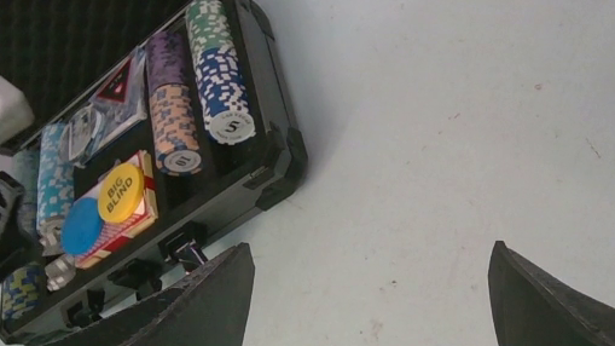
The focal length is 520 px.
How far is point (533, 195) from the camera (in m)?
0.32
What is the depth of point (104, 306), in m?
0.45
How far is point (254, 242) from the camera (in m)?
0.42
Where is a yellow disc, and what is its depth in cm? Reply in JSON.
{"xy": [122, 189], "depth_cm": 41.8}
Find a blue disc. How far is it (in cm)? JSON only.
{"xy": [82, 223], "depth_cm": 43.5}
